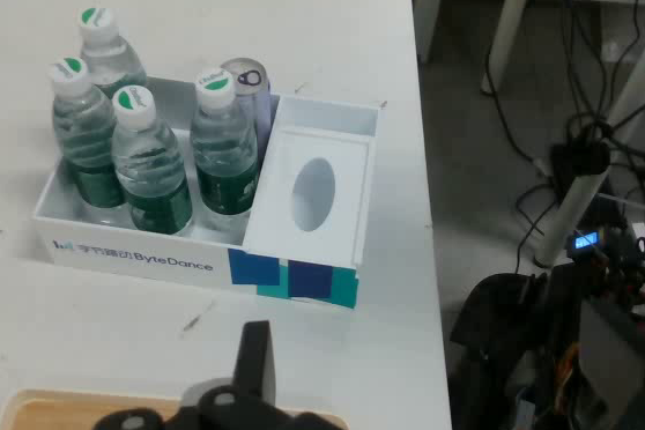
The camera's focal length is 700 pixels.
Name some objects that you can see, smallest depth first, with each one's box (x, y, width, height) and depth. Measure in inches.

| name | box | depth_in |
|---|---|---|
| clear plastic water bottle | [112, 86, 81, 149] | 23.3 |
| clear plastic water bottle | [49, 58, 77, 167] | 23.6 |
| clear plastic water bottle | [191, 68, 68, 175] | 23.9 |
| white box | [34, 77, 345, 230] | 24.9 |
| clear plastic water bottle | [80, 7, 67, 91] | 25.1 |
| silver beverage can | [221, 58, 51, 105] | 25.8 |

